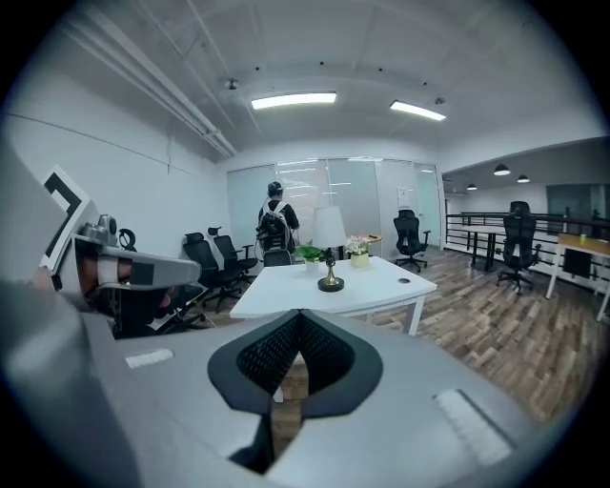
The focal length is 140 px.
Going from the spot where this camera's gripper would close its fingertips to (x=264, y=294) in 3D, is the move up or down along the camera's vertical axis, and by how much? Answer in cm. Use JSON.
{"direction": "down", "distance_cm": 19.2}

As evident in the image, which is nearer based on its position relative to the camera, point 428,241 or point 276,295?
point 276,295

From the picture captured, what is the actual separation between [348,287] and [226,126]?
391.1 cm

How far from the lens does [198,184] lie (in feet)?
7.049

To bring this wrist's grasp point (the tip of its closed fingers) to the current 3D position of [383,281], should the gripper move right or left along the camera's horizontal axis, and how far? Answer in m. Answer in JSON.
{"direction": "right", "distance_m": 0.390}

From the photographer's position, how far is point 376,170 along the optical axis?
271.9cm

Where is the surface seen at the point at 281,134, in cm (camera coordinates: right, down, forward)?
(-46.6, -224.4, 261.0)

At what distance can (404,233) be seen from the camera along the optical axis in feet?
7.618

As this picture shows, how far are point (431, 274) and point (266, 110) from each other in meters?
4.495

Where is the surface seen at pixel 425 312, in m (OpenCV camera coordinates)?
(1.309, 0.761, 1.185)

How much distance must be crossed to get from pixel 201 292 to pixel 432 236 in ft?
15.074

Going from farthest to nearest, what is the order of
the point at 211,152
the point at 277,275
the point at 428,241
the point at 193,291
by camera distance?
the point at 428,241, the point at 211,152, the point at 193,291, the point at 277,275

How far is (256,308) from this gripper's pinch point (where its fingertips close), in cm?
49.5

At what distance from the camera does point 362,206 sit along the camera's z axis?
282.3cm

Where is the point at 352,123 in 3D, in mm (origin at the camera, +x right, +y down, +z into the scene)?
(1056, -2585, 2545)

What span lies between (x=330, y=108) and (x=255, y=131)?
5.512ft

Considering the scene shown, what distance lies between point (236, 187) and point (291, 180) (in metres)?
1.163

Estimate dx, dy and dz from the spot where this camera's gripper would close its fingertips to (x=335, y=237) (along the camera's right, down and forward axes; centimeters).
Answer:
(13.6, -6.8, 46.2)

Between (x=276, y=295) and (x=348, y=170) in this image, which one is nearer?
(x=276, y=295)

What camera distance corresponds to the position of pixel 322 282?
66.5 centimetres

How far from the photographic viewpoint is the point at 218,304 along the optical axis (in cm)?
169.3

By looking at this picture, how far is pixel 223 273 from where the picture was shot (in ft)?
6.230

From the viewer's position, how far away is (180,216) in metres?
1.732

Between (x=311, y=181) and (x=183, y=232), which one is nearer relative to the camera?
(x=183, y=232)

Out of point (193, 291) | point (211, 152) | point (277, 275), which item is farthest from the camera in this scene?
point (211, 152)

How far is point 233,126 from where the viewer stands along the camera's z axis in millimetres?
2387

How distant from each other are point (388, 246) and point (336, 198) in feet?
5.090
